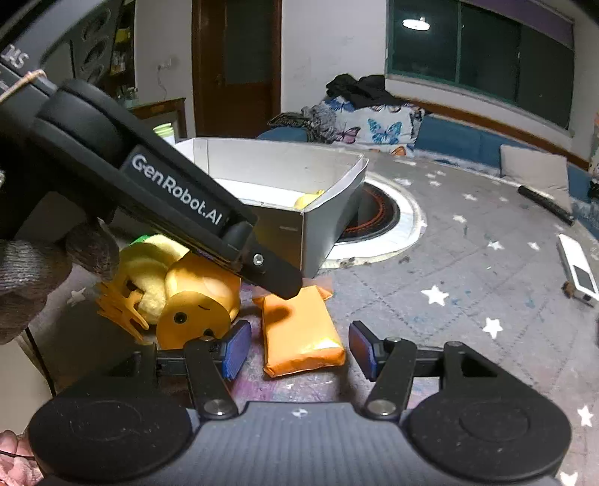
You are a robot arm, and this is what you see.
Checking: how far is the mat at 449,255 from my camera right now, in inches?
Approximately 10.5 inches.
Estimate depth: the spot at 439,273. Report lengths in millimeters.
Approximately 242 millimeters.
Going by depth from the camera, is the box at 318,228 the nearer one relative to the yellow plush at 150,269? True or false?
False.
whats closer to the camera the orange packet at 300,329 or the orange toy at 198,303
The orange toy.
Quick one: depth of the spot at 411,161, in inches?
Approximately 22.5 inches.
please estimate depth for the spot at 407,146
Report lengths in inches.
Approximately 59.5 inches.
